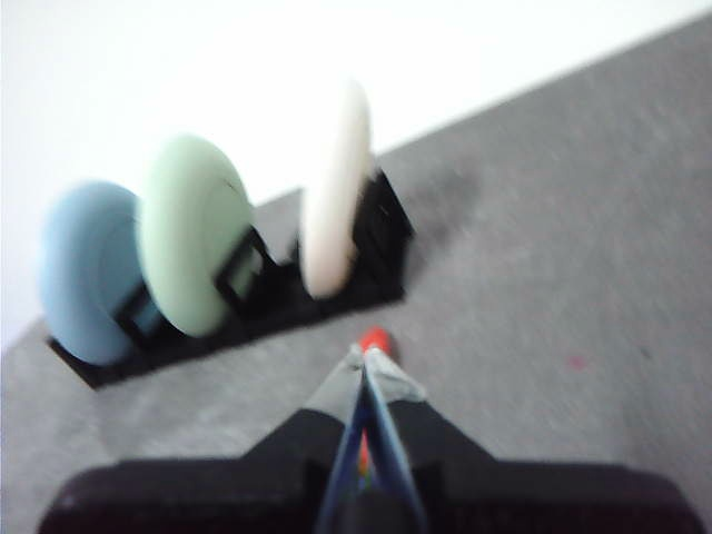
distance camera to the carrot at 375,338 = 40.2 centimetres.
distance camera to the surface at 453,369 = 35.4 centimetres.
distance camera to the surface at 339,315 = 47.2 centimetres.
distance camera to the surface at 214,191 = 48.4 centimetres.
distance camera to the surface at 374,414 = 10.6 centimetres.
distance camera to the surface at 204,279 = 46.7 centimetres.
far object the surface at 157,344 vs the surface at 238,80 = The surface at 238,80.
